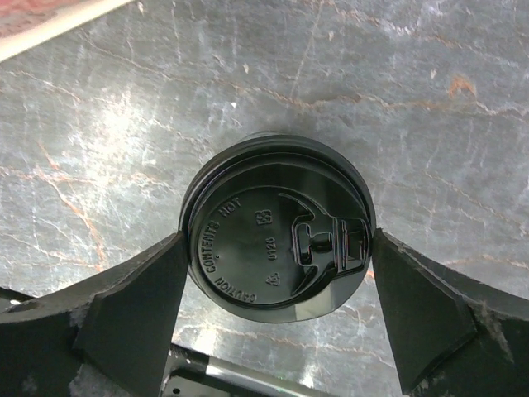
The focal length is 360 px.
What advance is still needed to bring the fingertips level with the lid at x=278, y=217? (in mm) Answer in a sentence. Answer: Depth-wise, along the approach, the lid at x=278, y=217 lies in front of the fingers by 7 millimetres.
